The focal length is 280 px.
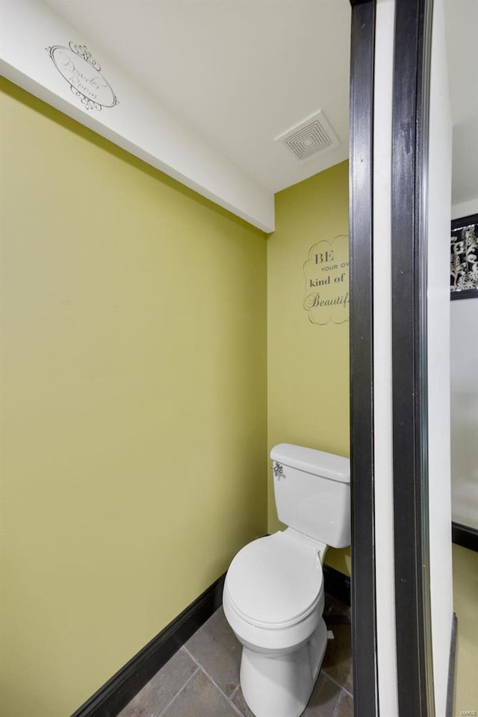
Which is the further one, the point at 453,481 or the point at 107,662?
the point at 453,481

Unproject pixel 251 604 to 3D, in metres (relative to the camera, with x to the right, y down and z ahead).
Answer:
(0.04, 0.89, 1.02)

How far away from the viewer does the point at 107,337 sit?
3.40ft

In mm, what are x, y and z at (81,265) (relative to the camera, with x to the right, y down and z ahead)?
(-535, -315, 962)

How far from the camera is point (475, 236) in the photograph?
5.76ft

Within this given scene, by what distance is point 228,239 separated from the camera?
1.52 metres

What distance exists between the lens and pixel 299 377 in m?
1.64

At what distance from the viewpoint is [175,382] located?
1264 millimetres

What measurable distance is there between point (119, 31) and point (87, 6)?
9cm

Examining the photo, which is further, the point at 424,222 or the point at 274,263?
the point at 274,263

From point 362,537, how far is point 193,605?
1.30 meters

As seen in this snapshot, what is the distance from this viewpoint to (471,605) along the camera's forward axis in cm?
143

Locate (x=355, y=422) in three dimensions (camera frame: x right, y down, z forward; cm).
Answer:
(20, 11, 49)

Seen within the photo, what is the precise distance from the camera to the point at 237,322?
1573 mm

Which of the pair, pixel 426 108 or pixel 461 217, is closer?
pixel 426 108

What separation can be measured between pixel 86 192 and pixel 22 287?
1.32ft

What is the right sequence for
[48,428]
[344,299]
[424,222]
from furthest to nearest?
[344,299], [48,428], [424,222]

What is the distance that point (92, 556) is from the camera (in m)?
1.00

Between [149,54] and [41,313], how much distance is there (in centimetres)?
93

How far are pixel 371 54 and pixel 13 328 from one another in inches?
40.5

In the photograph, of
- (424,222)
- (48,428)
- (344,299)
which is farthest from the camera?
(344,299)

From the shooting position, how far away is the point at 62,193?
3.01ft

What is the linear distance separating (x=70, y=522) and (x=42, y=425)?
349 millimetres
